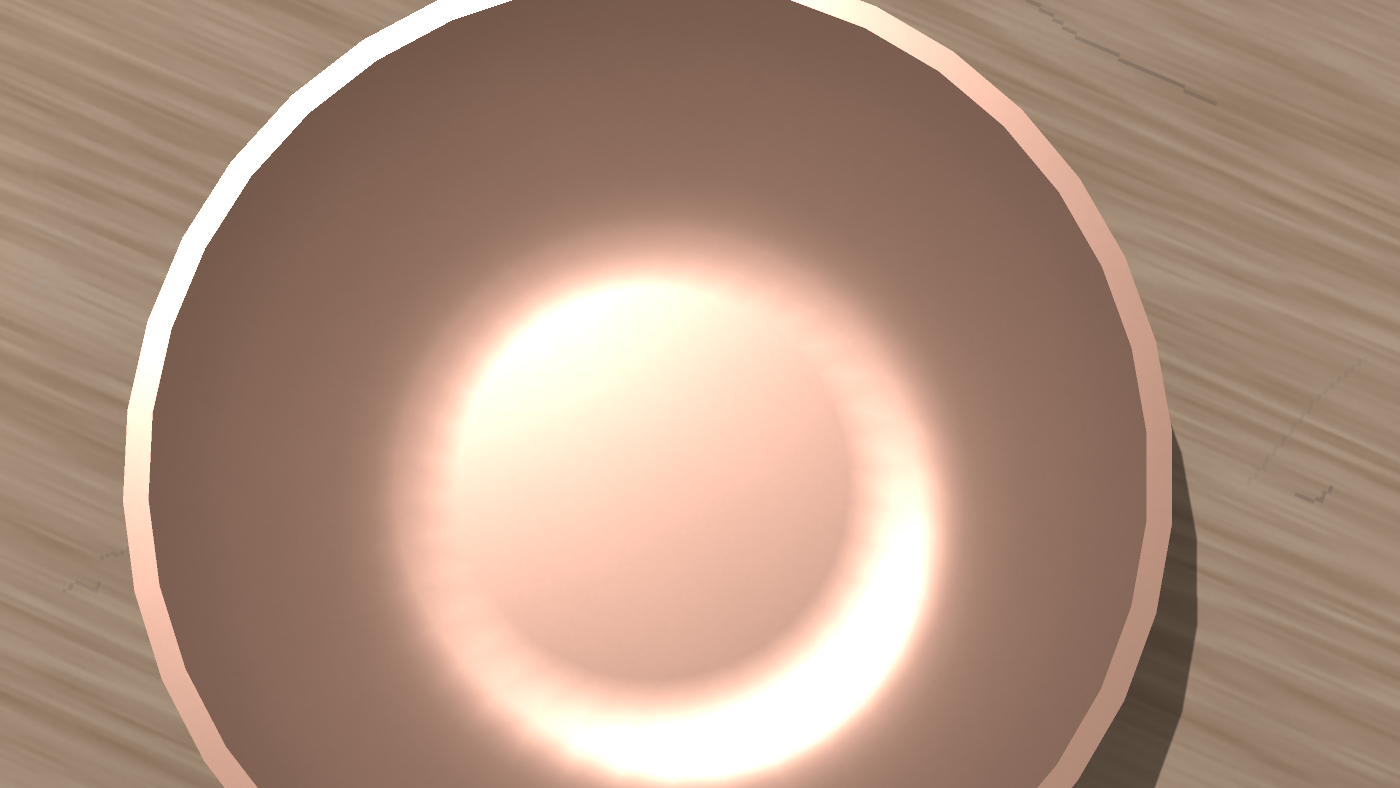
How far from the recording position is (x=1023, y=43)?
1.057 feet

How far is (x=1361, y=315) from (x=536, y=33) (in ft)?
0.367

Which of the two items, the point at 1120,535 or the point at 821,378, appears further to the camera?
the point at 821,378

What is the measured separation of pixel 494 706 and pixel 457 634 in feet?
0.033

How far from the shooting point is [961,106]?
296 mm

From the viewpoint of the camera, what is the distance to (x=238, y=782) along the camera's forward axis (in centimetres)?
28.6

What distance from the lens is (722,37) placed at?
30.3 centimetres

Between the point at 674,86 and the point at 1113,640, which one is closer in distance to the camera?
the point at 1113,640

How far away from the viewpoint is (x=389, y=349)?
0.312m

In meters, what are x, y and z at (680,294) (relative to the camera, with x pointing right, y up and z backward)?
(-0.002, 0.013, -0.315)

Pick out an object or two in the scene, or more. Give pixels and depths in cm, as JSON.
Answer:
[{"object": "bowl", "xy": [648, 418], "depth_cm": 31.3}]

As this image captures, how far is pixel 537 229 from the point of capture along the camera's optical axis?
31.5 cm

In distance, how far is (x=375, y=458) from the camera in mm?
311

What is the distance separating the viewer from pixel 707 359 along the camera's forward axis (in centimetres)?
31.4

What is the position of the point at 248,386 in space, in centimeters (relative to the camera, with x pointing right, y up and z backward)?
(-5.6, 0.1, -30.3)

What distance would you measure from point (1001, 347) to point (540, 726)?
0.074 m

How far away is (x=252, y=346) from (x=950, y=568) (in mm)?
91
